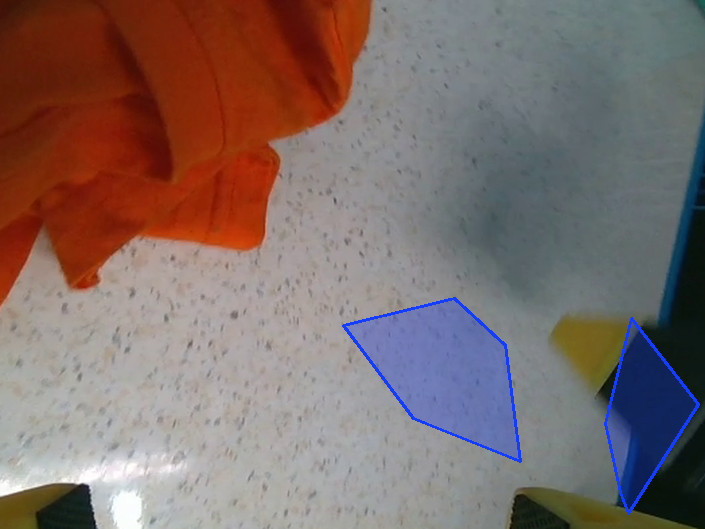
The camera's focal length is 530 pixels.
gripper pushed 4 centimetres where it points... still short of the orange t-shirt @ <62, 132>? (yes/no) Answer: Yes.
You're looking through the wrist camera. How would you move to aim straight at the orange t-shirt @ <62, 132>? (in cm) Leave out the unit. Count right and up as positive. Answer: -6.0, +5.5
